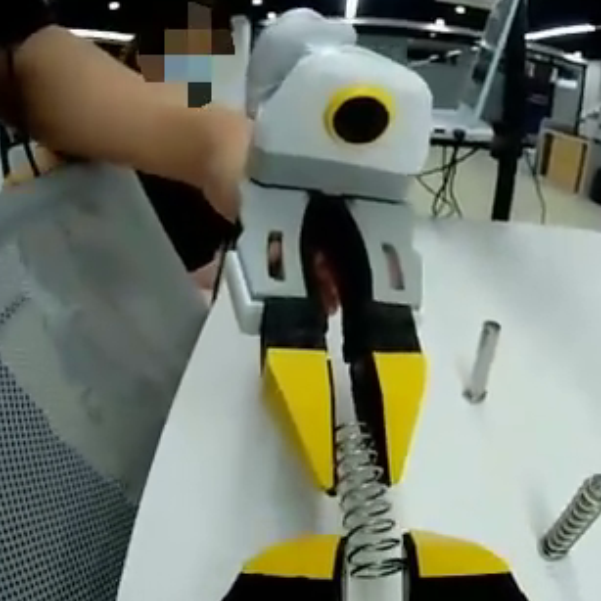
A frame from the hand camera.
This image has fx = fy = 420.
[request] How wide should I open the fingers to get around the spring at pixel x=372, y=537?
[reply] My estimate is 1.5 centimeters.
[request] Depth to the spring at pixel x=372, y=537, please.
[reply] It's roughly 12.2 centimeters from the lens.
